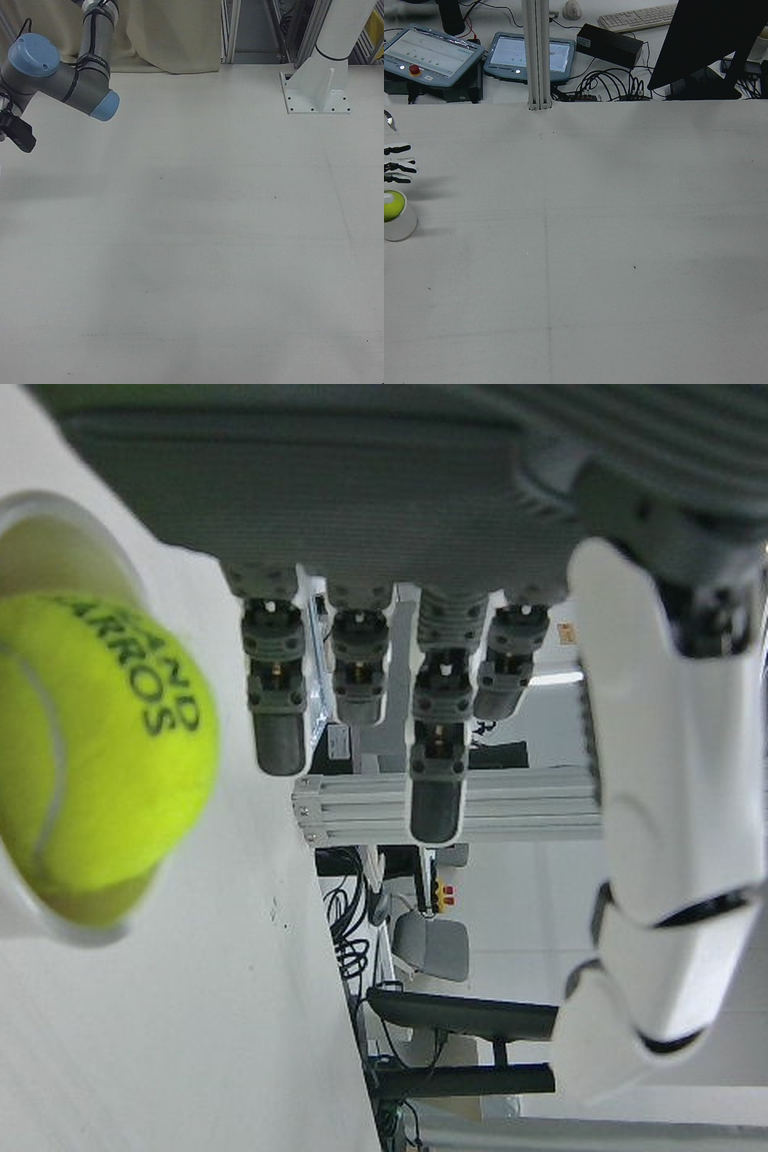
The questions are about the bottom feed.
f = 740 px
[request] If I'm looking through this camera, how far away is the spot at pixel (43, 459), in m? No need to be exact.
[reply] 0.30 m.
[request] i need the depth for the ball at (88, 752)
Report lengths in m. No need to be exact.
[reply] 0.15 m.
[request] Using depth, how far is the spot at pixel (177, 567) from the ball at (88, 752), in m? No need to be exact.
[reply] 0.30 m.
